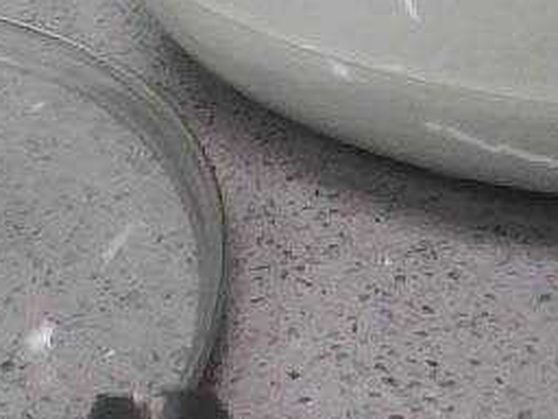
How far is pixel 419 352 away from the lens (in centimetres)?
20.0

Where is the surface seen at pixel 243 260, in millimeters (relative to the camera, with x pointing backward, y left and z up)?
(-221, 7, -11)

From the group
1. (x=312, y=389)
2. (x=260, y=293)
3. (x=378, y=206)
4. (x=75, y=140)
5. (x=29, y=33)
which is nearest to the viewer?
(x=312, y=389)

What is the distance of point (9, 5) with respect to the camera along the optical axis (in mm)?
326

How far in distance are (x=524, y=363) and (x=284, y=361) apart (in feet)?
0.14

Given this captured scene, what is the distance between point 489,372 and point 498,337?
1.0 cm

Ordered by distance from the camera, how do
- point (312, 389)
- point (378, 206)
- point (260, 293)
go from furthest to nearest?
point (378, 206)
point (260, 293)
point (312, 389)

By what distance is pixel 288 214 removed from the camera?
235mm

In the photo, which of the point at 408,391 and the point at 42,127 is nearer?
the point at 408,391

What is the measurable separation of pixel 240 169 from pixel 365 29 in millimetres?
56

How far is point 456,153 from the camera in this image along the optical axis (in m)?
0.22

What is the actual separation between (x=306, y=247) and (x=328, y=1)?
51mm

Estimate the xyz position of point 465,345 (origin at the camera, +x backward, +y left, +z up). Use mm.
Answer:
(-202, -34, -25)

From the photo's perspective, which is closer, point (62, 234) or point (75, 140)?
point (62, 234)

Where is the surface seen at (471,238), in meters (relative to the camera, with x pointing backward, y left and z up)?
(-0.229, -0.039, -0.006)

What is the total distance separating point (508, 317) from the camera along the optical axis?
0.21 metres

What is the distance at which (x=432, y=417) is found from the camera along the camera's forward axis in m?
0.19

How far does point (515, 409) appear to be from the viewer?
189 millimetres

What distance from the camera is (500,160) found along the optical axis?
0.21 m

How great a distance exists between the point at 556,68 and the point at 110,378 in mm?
95

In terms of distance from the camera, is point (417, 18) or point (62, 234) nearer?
point (417, 18)

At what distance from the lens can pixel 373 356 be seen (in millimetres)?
198

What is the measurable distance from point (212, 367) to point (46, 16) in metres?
0.16
